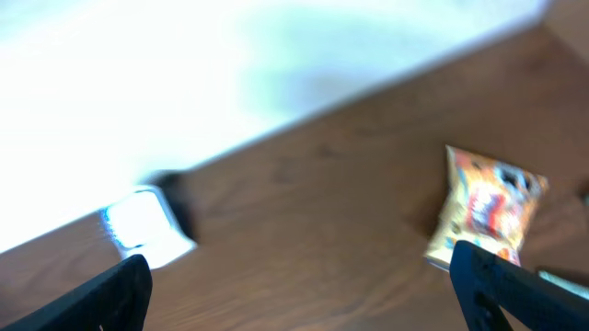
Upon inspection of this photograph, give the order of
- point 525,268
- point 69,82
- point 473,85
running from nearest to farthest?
point 69,82 → point 525,268 → point 473,85

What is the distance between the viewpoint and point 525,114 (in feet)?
1.625

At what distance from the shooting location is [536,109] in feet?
1.619

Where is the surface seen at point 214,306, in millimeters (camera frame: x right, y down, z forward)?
(-126, 233, 485)

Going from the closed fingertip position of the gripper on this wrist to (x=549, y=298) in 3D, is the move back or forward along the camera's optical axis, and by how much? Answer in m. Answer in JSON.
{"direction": "back", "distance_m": 0.035}

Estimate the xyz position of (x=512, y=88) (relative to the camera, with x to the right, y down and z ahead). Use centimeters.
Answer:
(38.6, -13.3, 51.8)

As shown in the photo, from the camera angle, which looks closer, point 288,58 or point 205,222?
point 288,58

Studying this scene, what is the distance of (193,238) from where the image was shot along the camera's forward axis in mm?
542

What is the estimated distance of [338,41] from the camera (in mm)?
443

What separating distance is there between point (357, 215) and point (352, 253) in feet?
0.201

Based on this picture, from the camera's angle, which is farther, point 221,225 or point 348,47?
point 221,225

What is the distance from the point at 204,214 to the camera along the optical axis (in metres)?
0.557

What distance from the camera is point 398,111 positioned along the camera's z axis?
1.805 ft

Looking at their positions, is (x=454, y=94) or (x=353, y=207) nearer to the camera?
(x=353, y=207)

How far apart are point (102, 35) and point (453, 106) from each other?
21.22 inches

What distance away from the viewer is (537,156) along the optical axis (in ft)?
1.522

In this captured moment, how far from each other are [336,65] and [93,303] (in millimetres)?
474

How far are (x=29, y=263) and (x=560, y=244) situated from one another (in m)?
0.932

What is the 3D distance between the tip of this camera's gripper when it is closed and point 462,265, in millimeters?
51

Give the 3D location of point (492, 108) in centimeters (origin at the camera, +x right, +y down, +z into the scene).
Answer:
(34.8, -9.7, 51.2)

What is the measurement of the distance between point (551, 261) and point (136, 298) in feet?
1.709

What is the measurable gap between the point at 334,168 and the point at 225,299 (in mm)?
286

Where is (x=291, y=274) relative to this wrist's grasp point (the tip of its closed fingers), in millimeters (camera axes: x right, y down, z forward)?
(-1, 142, 383)

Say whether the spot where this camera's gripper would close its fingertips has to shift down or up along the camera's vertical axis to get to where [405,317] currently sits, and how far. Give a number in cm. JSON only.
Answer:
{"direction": "down", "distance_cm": 18.2}

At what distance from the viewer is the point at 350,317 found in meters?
0.434

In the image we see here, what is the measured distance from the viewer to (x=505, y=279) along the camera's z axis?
7.0 centimetres

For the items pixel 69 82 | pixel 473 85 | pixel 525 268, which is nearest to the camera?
pixel 69 82
